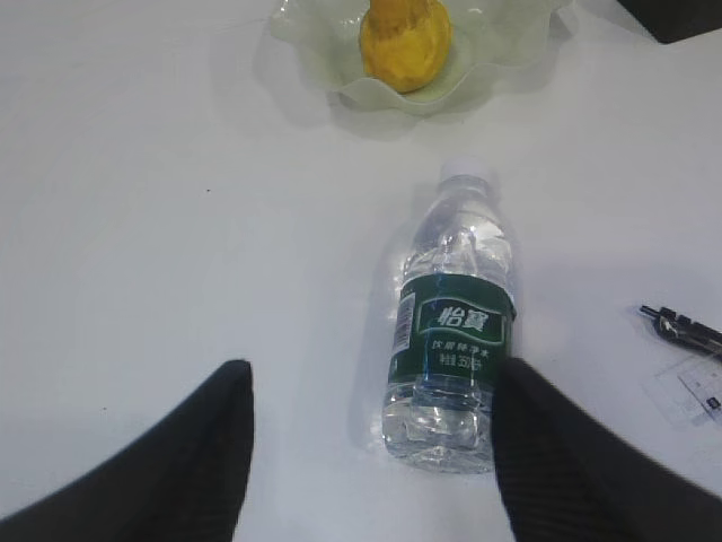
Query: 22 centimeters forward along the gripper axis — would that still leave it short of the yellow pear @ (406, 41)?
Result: Yes.
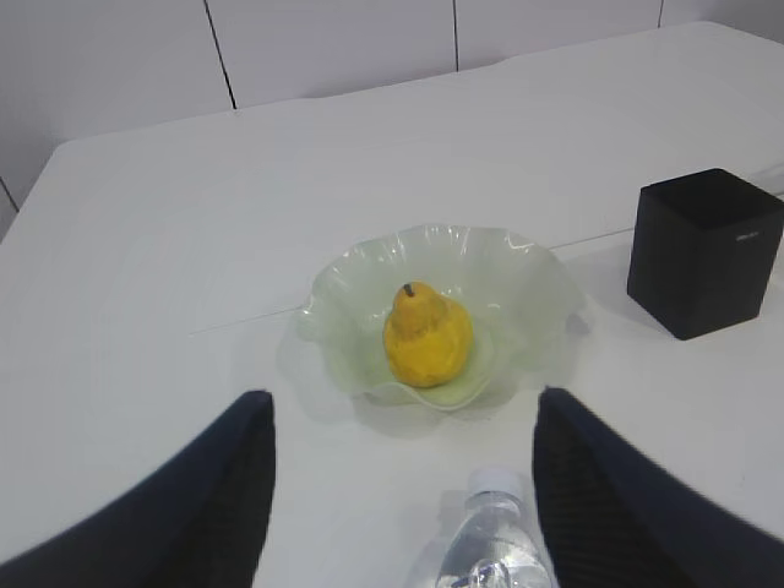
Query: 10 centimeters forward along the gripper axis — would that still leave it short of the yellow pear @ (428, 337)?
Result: Yes.
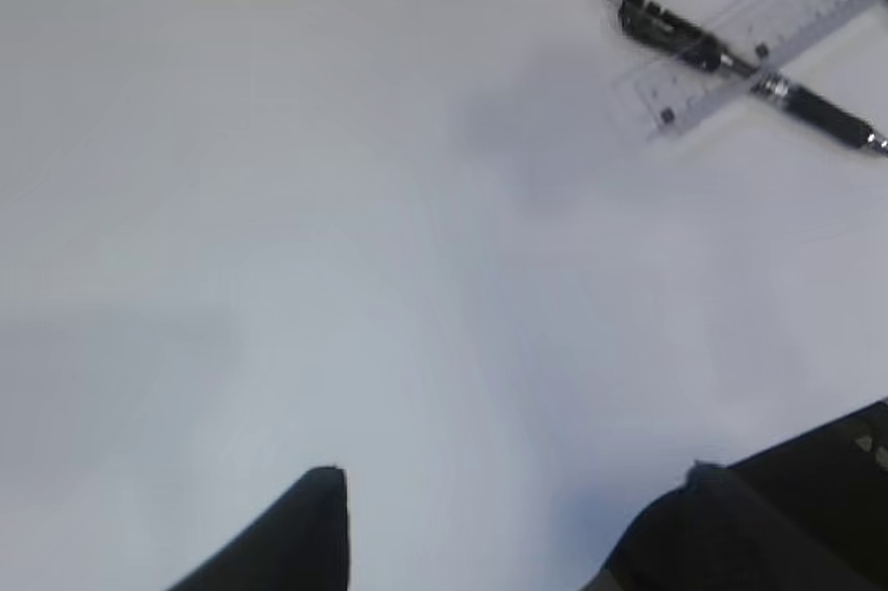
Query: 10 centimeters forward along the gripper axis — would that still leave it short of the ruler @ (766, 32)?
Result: Yes.
